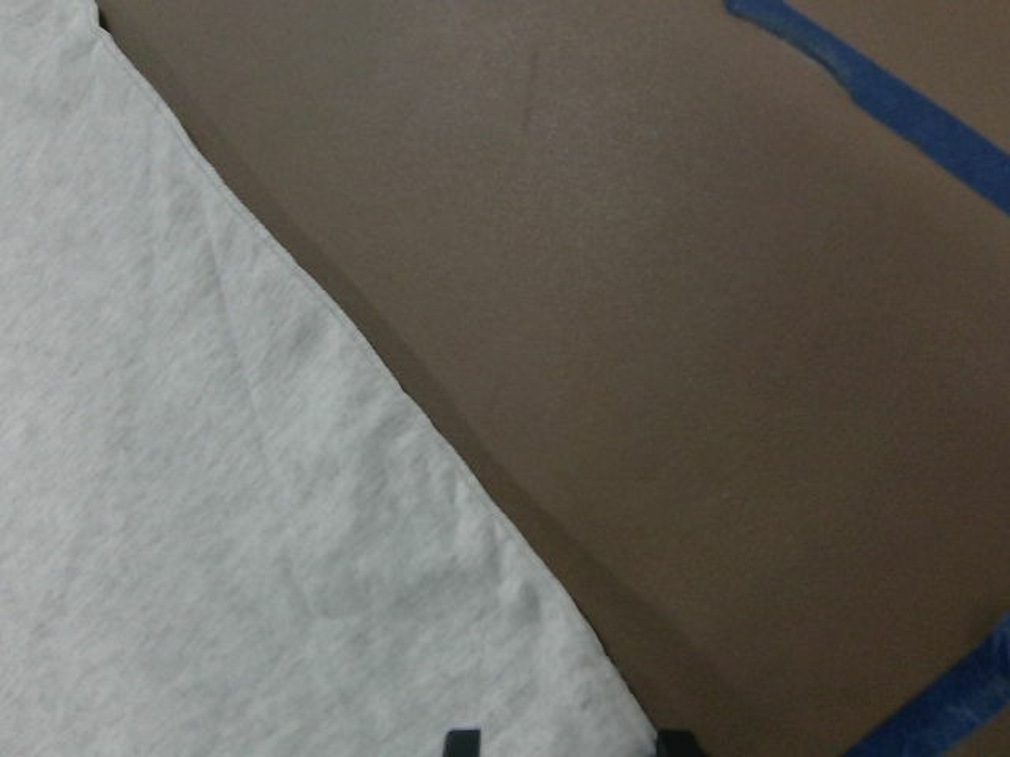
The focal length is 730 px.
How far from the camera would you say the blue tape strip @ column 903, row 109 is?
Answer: Measured from the camera, the blue tape strip @ column 903, row 109 is 16.4 centimeters away.
